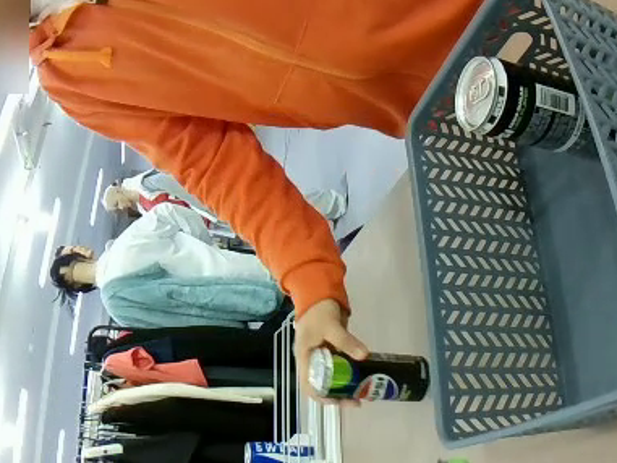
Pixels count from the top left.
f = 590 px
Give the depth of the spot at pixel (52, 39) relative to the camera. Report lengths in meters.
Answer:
0.591 meters
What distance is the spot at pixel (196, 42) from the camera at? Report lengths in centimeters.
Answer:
61.9 centimeters
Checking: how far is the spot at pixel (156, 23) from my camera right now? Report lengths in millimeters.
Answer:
601 millimeters
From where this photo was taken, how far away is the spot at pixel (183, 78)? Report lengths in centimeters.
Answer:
64.8 centimeters
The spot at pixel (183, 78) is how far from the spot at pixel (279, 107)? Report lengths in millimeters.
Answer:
117 millimeters
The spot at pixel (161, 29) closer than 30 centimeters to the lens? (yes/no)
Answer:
no
